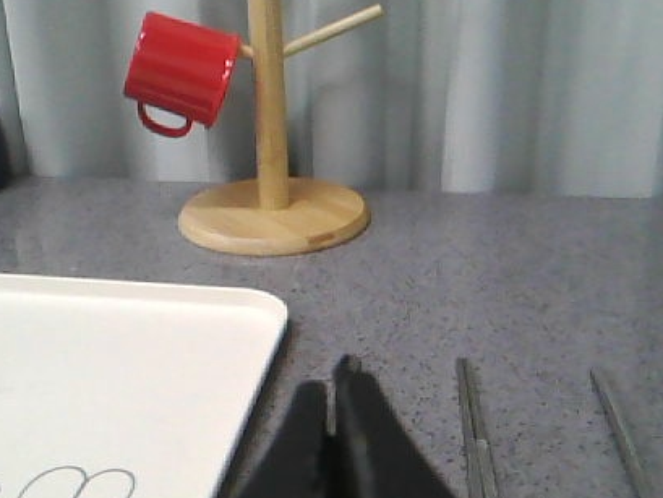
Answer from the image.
My fingers reach the slim shiny silver utensil located at x=483, y=487 once I move 3 inches to the right, 6 inches down and 7 inches forward.
